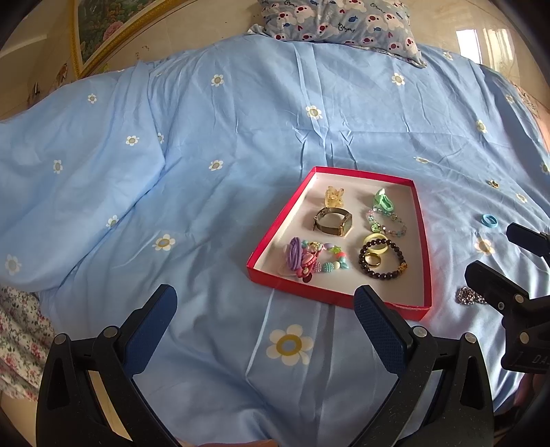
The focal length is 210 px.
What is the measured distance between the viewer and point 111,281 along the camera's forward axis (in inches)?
12.63

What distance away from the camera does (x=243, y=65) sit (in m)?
0.517

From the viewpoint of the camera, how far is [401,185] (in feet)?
1.151

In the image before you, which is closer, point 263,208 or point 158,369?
point 158,369

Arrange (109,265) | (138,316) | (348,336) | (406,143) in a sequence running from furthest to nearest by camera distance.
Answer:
(406,143), (109,265), (348,336), (138,316)

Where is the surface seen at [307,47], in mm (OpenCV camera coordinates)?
(133, -556, 477)

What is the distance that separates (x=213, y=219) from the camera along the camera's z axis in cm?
41.1

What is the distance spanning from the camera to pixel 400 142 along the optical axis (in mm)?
469

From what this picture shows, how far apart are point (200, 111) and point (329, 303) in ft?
2.210

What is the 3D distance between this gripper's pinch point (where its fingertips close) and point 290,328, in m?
0.105

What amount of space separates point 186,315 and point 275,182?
342 millimetres

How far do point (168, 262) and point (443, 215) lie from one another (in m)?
0.493

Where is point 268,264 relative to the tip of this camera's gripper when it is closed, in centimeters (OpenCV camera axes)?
(0.5, 1.5, 13.8)

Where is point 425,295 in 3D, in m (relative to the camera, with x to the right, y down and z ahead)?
(0.173, 0.075, 0.173)

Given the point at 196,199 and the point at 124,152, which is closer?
the point at 196,199

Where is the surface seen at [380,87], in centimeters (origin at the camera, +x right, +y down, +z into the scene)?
(34.7, -41.9, 46.9)

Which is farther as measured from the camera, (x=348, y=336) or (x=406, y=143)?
(x=406, y=143)

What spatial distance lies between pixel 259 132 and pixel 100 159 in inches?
20.55

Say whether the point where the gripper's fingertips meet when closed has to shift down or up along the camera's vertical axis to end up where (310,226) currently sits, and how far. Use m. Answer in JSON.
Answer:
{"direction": "up", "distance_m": 0.034}

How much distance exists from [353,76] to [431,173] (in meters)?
0.367

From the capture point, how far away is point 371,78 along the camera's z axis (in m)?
0.466

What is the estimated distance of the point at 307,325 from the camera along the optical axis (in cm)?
19.9

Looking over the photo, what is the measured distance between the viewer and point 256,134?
1.897 ft

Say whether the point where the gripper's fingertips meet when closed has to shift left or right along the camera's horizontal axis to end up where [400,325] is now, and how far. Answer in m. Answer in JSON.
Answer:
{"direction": "right", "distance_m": 0.055}

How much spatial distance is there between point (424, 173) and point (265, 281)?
419 mm

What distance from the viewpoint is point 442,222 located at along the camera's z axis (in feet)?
0.850

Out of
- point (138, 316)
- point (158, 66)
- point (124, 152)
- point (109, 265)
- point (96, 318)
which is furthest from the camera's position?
point (158, 66)
